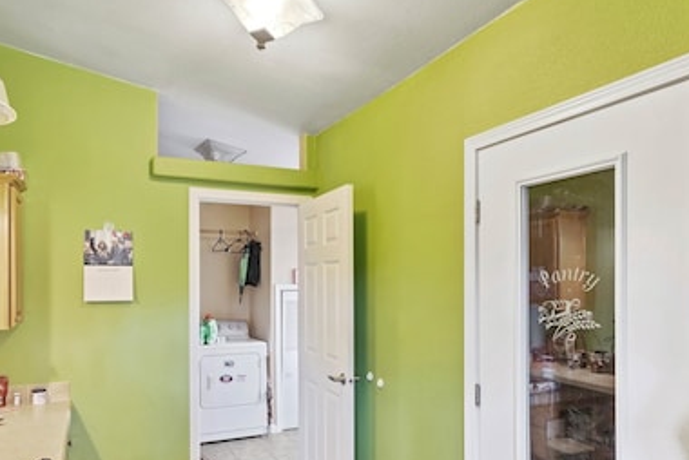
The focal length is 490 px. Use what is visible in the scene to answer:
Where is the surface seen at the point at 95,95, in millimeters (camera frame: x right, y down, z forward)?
(-1513, -809, 2844)

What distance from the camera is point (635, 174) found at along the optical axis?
1.58m

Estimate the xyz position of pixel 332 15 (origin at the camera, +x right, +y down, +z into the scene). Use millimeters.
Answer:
(-68, -847, 2058)

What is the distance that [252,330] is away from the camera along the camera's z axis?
5.05m

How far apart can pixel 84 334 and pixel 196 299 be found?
71 centimetres

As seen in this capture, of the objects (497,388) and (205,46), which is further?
(205,46)

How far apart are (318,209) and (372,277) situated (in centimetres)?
55

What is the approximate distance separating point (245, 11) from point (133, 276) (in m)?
1.73

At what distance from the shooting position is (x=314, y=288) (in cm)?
306

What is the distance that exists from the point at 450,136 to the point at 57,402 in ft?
8.22

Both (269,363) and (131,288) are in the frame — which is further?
(269,363)

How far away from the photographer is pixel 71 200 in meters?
2.71

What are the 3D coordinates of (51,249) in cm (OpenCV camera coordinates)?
(-171, 11, 263)

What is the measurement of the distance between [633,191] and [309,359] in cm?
211

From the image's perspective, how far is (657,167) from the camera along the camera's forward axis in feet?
5.03

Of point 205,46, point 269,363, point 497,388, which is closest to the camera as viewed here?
point 497,388

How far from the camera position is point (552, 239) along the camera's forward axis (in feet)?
6.12

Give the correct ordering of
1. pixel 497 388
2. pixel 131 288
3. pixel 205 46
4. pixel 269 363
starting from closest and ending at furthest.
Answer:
pixel 497 388 < pixel 205 46 < pixel 131 288 < pixel 269 363

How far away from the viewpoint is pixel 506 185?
2002mm

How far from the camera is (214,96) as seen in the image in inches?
119

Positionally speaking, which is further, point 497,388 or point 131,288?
point 131,288

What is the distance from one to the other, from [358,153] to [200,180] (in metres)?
1.02

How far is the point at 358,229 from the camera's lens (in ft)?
9.79
